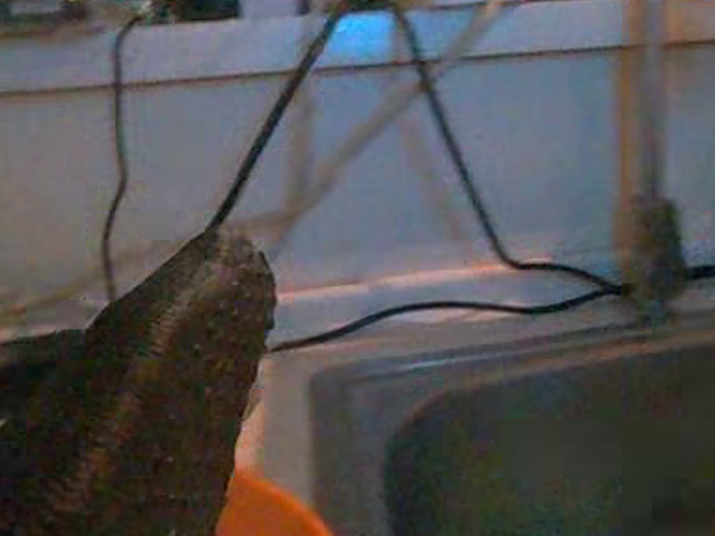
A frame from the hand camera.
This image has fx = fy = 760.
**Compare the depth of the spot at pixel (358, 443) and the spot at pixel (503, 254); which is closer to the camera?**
The spot at pixel (358, 443).

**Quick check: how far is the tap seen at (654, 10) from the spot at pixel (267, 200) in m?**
0.300 m.

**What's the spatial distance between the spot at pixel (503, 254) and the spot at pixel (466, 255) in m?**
0.029 m.

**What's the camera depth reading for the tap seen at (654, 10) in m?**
0.484 m.

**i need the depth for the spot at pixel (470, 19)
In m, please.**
0.502 m.

